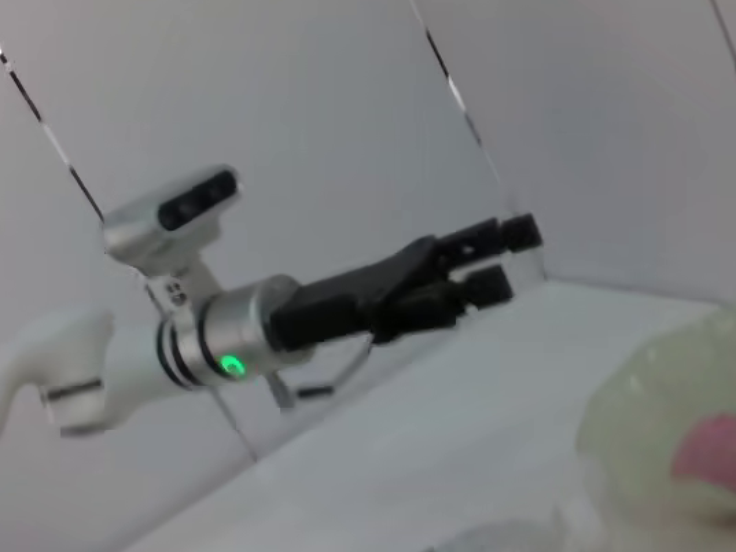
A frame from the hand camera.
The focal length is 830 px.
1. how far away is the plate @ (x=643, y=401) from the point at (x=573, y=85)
around 30.8 centimetres
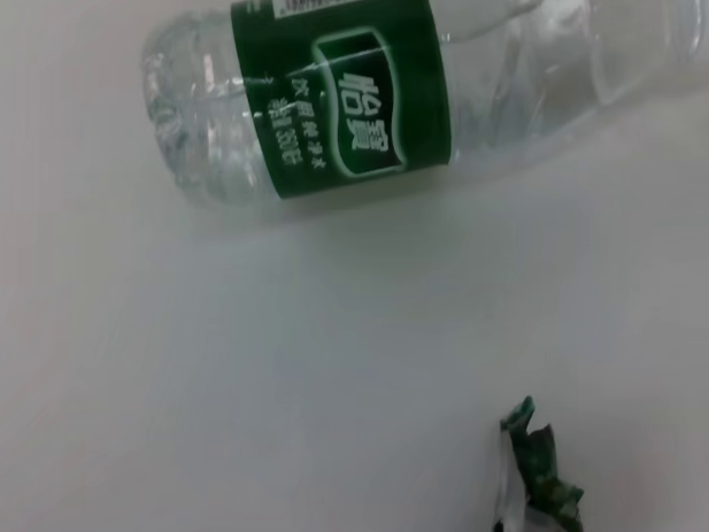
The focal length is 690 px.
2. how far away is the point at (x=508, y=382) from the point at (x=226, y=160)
around 10.5 centimetres
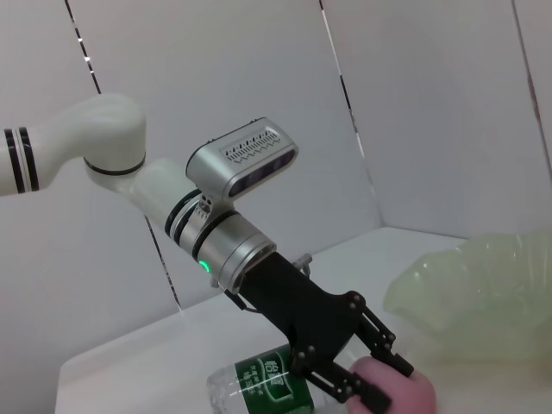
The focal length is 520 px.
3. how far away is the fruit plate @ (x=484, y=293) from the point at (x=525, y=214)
around 16.6 centimetres
